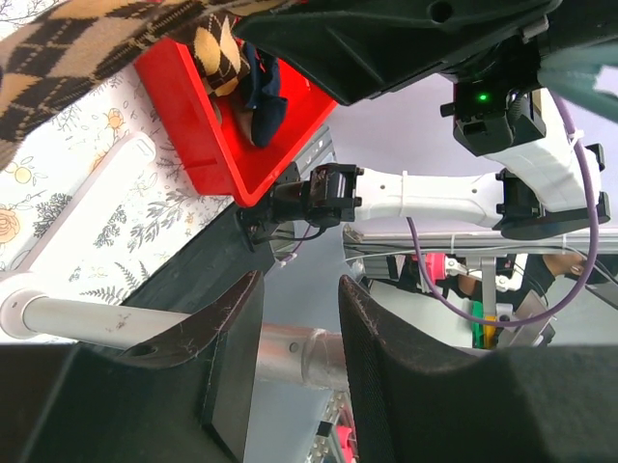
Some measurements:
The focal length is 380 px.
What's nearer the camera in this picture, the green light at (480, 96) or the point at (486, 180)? the green light at (480, 96)
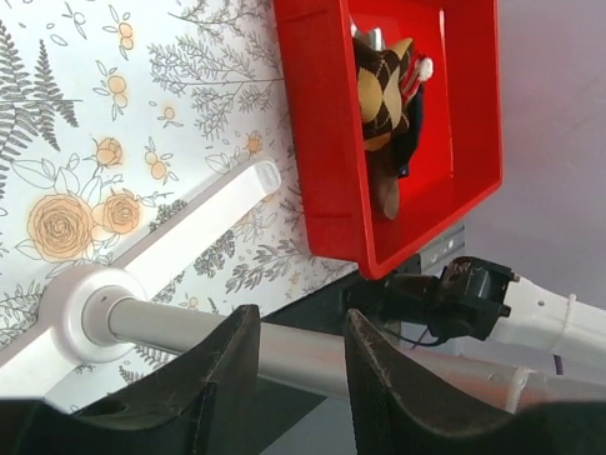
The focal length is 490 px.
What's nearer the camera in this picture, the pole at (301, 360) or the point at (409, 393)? the point at (409, 393)
